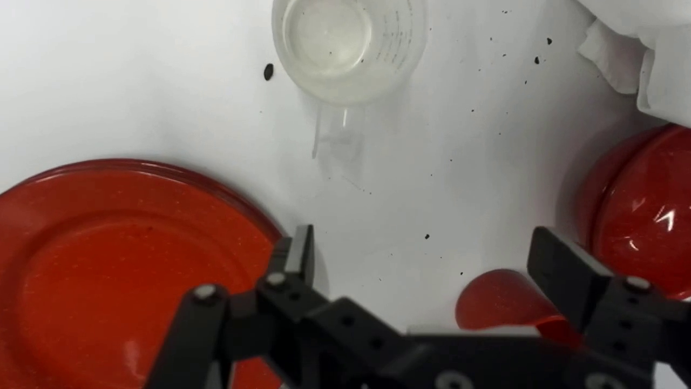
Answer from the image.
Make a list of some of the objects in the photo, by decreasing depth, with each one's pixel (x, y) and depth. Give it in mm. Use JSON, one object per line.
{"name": "red bowl", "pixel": [633, 212], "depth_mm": 368}
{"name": "red cup", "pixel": [501, 297], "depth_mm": 339}
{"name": "crumpled white paper towel", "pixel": [643, 46], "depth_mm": 304}
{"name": "red plate", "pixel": [98, 259], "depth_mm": 304}
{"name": "clear measuring cup", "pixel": [347, 55], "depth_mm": 291}

